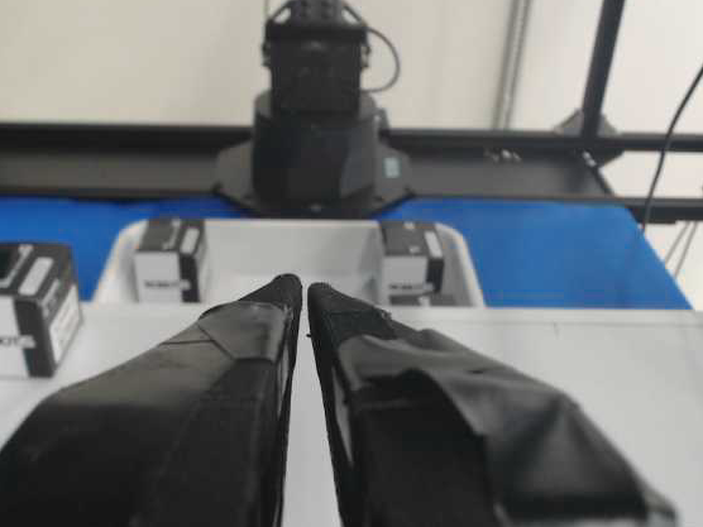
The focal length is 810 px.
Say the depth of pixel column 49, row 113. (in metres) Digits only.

1.521

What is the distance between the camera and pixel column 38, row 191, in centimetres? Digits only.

76.9

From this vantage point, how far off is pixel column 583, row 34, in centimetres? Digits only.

149.7

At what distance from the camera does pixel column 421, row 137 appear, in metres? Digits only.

0.910

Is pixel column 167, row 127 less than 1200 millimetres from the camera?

Yep.

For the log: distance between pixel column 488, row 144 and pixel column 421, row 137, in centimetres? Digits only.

7.6

